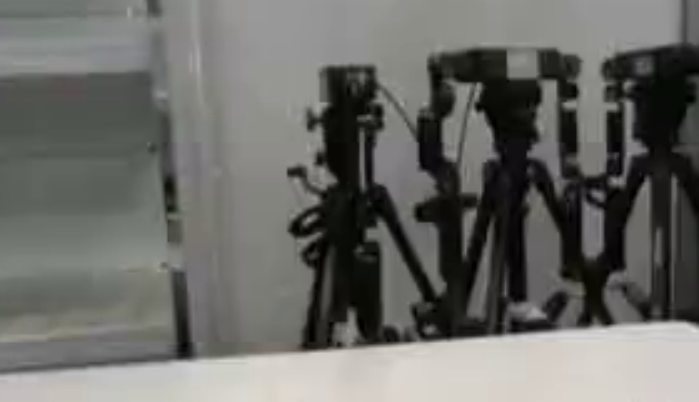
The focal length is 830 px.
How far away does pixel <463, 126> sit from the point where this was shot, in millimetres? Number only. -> 1465
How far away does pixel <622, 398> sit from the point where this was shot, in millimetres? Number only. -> 563
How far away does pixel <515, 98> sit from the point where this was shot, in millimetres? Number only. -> 1293
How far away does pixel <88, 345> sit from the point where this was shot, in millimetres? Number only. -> 1084
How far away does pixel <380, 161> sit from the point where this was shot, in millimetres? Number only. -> 1705
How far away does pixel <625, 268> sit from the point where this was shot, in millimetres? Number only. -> 1482
